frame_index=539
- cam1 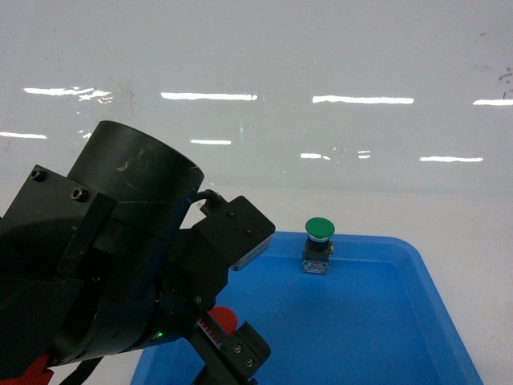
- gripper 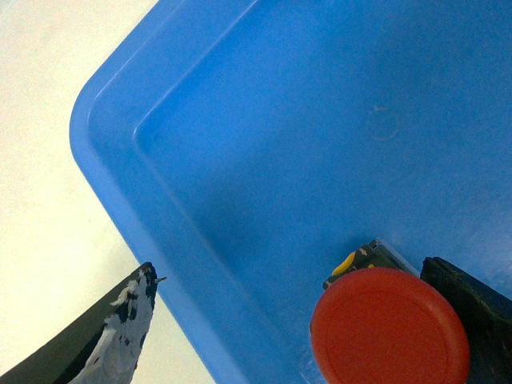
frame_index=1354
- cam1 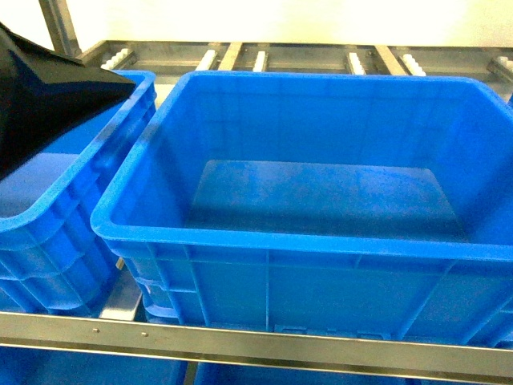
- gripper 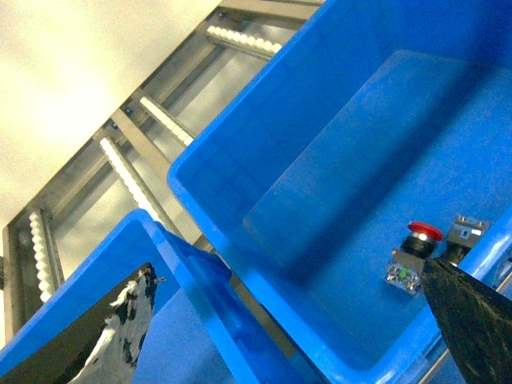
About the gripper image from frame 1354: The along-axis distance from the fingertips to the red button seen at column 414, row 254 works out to 19 cm.
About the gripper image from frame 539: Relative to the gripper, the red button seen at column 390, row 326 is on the right.
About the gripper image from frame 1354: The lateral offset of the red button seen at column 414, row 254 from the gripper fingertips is 15 cm to the right.
